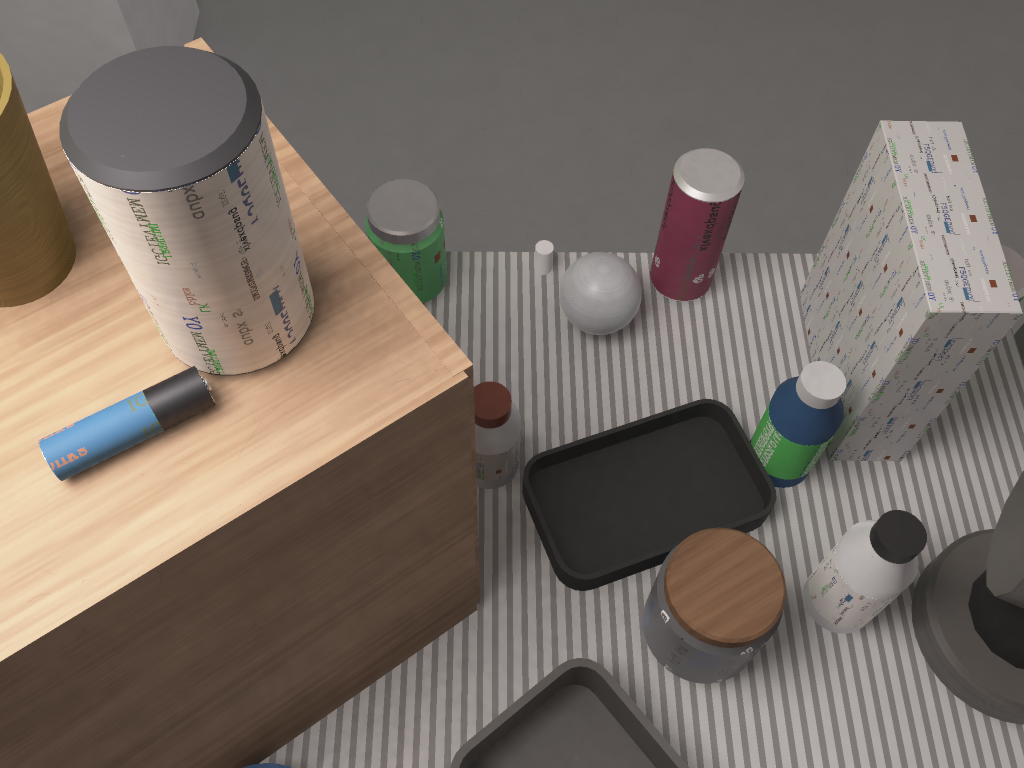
How far is the can at 695,223 from me, looking through this camera in centimeters? Just the number.
73.9
Compare the depth of the jar at 409,234 and point 428,750. Which is farther?
jar at 409,234
Please report the distance between the lens and the cap at 543,257. (in centimeters) Just the number.
81.9
the depth at the tray at 644,492 in centimeters? Just the number.
73.5
Please report the distance between the lens and point 253,401. (in centimeters) Just the number.
40.6
How far does point 526,404 lie from the point of view of this shot in centimeters? Just the number.
77.5
